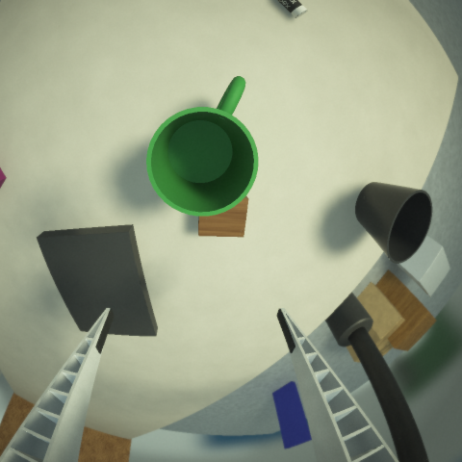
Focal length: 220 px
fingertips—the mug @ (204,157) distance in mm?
150mm.
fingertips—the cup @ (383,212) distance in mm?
218mm.
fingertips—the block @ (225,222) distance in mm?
112mm.
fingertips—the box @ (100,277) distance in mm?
173mm.
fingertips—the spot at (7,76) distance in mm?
352mm.
